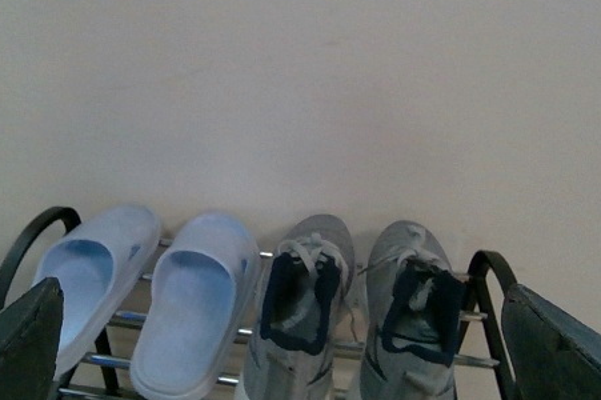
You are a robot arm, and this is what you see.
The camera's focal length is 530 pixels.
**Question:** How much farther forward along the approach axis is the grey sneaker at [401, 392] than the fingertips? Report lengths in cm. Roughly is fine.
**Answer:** 17

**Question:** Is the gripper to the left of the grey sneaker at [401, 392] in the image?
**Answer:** Yes

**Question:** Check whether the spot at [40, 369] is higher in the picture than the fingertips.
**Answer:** No

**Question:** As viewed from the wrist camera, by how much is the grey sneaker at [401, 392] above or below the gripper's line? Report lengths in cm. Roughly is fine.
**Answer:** down: 25

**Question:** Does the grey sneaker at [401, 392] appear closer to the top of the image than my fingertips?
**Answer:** No

